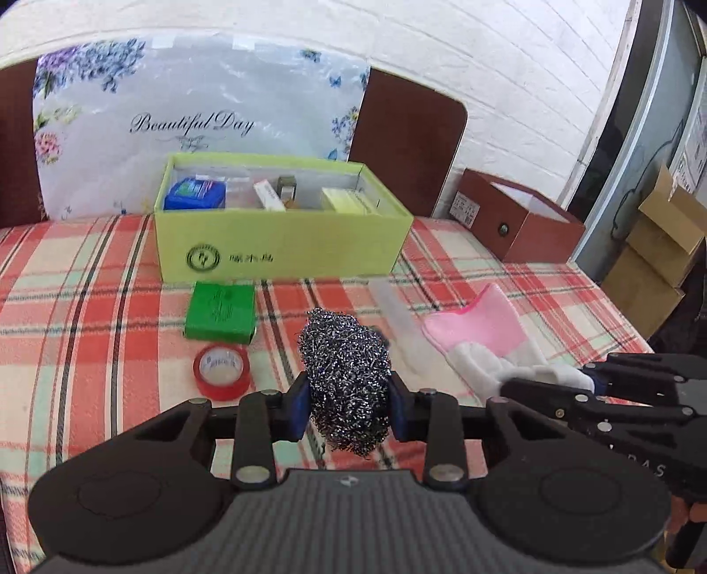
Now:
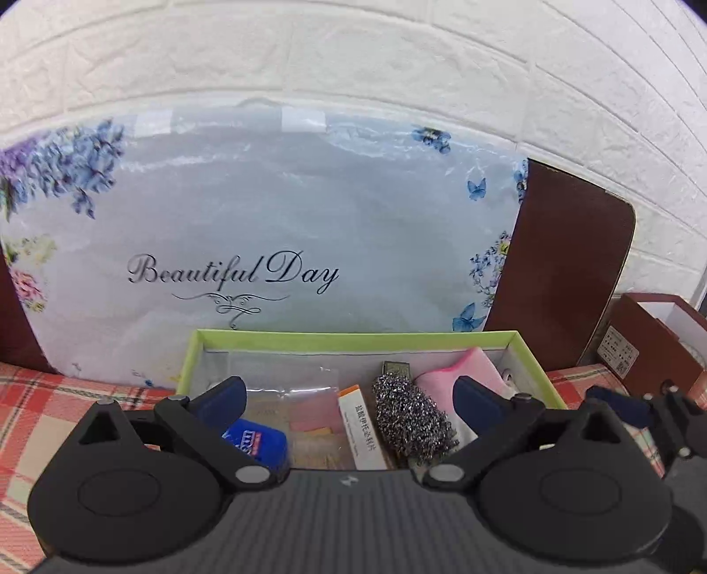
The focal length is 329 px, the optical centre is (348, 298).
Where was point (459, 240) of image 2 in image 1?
[325, 110]
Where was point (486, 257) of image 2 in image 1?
[343, 121]
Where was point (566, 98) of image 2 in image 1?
[406, 34]
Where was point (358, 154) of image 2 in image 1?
[269, 62]
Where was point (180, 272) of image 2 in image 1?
[164, 124]
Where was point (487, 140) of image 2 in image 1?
[345, 57]
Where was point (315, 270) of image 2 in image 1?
[241, 122]
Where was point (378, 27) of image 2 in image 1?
out of view
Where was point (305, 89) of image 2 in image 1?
[245, 29]
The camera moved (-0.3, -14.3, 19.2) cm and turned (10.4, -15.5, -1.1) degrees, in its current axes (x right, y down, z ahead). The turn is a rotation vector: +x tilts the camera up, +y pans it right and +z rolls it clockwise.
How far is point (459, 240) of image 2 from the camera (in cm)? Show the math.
Match in image 1: (325, 110)
Lens distortion: too large to triangulate
Estimated depth: about 25.8 cm
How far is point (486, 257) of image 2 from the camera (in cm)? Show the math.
Match in image 1: (343, 121)
Lens distortion: too large to triangulate
Estimated depth: about 27.2 cm
